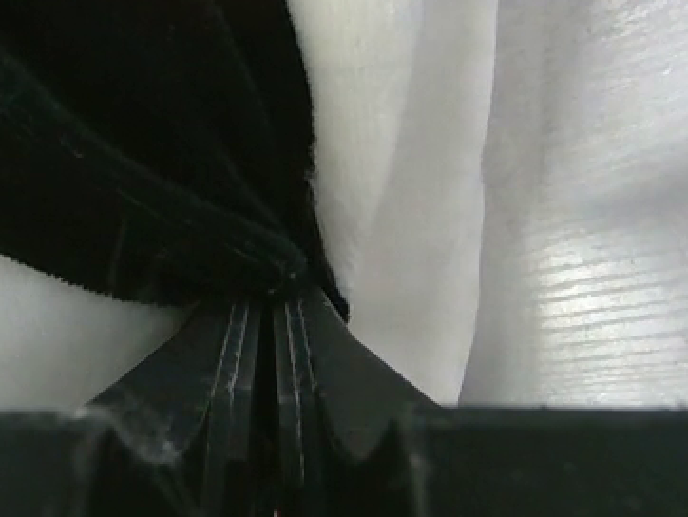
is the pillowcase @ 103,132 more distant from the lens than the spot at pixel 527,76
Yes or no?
No.
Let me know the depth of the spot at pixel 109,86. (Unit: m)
Roughly 0.121 metres from the viewpoint.
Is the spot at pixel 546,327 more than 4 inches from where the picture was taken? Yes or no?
Yes.
